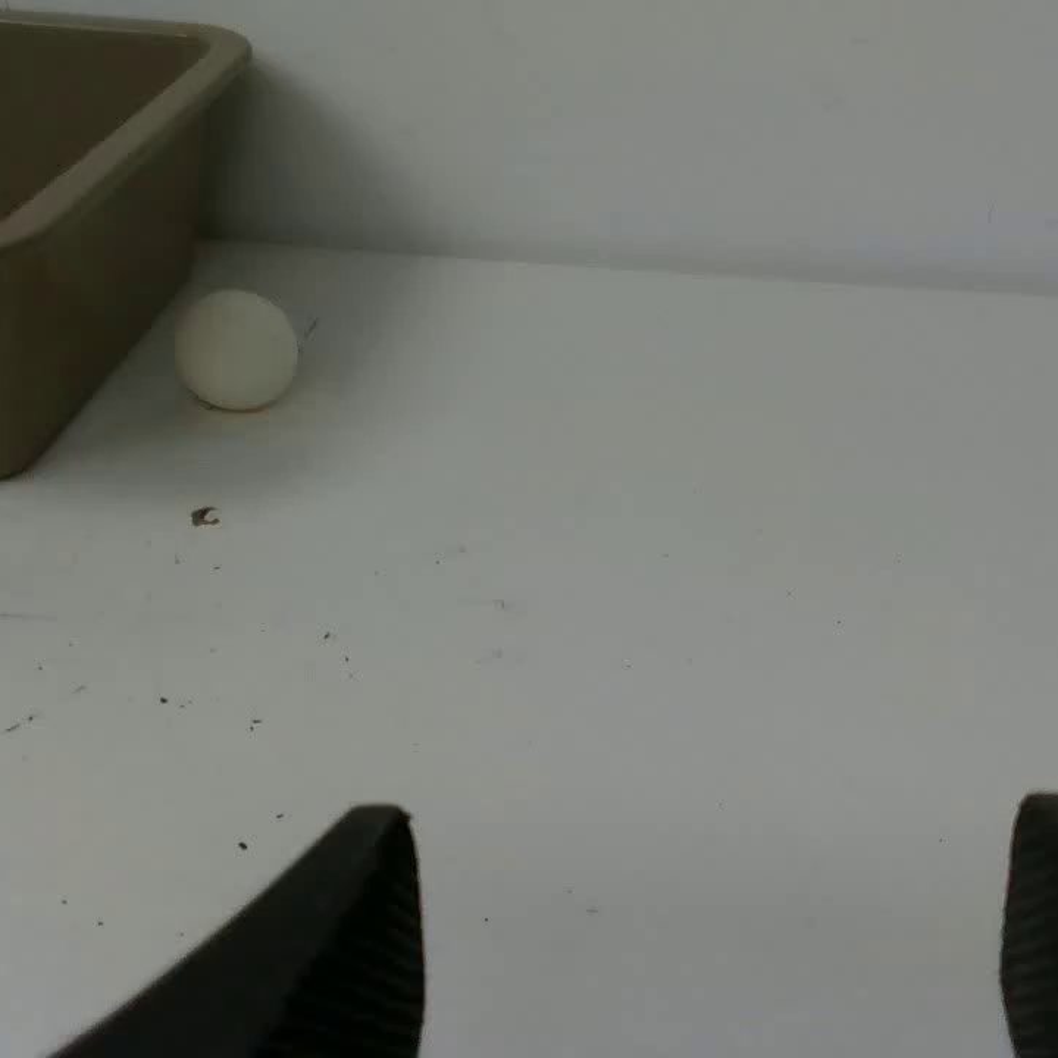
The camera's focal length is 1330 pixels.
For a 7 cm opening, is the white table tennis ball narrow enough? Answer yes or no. yes
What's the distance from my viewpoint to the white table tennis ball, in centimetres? 45.5 cm
